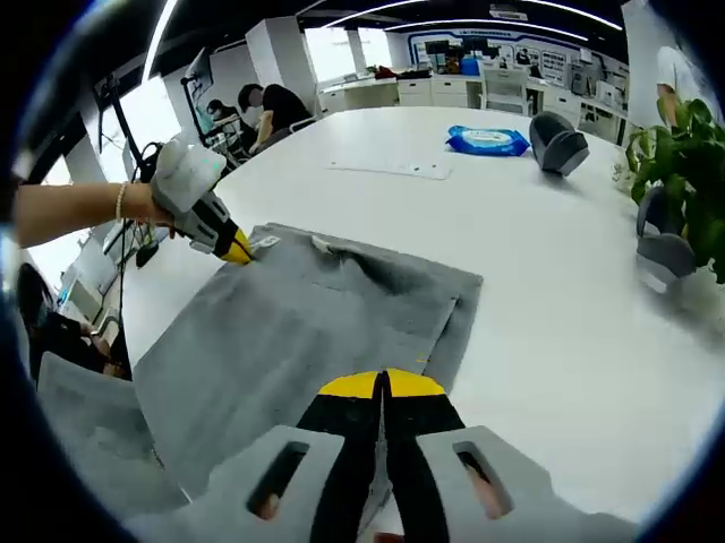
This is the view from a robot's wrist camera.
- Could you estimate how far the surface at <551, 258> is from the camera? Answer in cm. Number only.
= 22.0
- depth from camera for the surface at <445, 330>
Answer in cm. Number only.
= 19.4
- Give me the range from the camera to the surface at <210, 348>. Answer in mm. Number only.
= 220
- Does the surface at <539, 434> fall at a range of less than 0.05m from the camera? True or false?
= false
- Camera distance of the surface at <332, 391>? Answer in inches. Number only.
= 3.3
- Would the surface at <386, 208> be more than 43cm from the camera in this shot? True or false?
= false
